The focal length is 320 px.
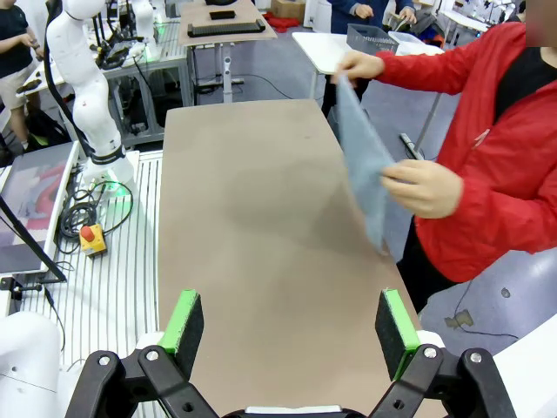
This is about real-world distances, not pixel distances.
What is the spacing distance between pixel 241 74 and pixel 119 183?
256.0cm

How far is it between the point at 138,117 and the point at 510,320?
306.1 cm

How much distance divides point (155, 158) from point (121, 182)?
0.605 ft

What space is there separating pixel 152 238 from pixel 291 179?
0.471 metres

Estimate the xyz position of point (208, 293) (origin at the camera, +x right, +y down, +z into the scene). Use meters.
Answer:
(-0.164, 0.178, 0.703)

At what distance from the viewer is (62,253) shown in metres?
0.868

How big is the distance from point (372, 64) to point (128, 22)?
2136 mm

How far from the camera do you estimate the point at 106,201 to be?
1.010 metres

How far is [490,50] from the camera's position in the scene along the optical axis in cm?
52.8

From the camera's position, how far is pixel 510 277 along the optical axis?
5.796 ft

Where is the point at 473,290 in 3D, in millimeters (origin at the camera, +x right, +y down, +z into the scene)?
(1232, 473, 1707)

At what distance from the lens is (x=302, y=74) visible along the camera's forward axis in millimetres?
3225

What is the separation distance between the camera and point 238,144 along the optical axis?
3.363ft

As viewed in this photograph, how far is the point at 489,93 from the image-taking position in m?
0.539

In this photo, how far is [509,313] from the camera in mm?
1601

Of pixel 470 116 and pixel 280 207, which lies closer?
pixel 470 116

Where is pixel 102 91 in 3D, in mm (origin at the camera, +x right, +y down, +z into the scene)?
(-506, -353, 754)

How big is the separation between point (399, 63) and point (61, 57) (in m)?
0.846

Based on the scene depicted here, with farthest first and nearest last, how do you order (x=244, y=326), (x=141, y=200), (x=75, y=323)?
1. (x=141, y=200)
2. (x=75, y=323)
3. (x=244, y=326)

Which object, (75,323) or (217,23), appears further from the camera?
(217,23)

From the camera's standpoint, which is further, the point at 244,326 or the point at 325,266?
the point at 325,266

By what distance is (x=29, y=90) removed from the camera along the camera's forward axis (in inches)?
57.09

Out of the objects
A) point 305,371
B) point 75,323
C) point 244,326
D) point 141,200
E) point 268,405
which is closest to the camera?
point 268,405
